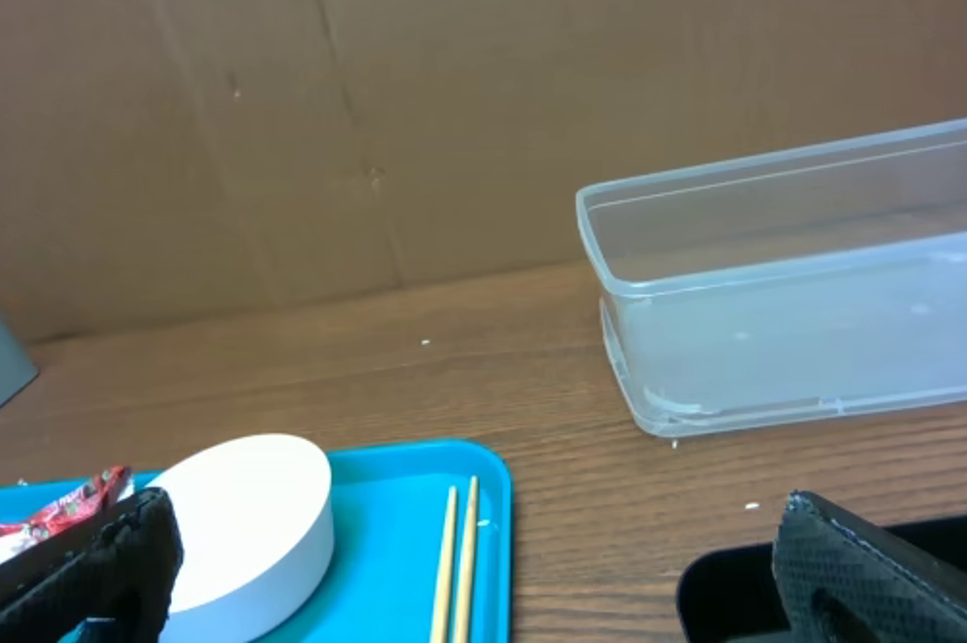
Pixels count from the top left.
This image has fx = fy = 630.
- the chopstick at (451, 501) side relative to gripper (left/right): Left.
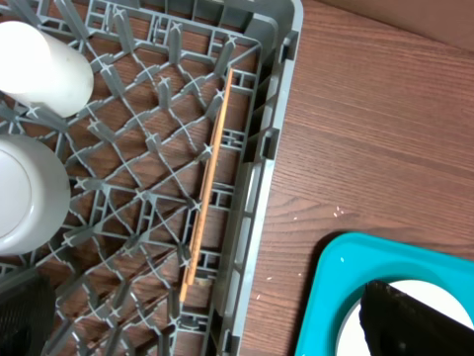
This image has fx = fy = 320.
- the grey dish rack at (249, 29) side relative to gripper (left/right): Right.
